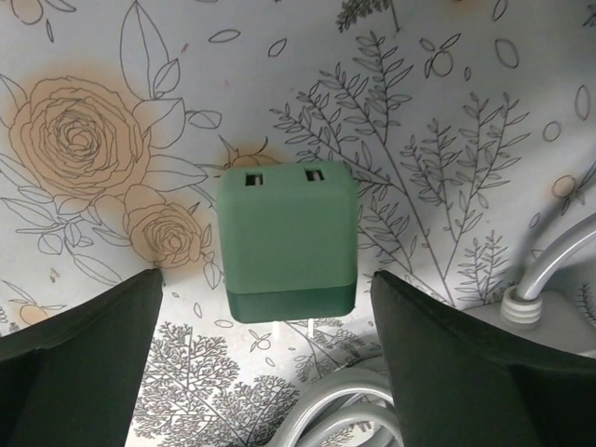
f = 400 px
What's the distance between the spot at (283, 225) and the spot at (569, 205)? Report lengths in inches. 4.2 inches
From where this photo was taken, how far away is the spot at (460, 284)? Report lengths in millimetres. 162 millimetres
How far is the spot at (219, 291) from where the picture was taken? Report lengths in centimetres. 15.3 centimetres
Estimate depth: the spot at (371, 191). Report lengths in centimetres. 13.9 centimetres
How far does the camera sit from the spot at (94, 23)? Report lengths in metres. 0.106 metres
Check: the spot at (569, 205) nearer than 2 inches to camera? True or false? false
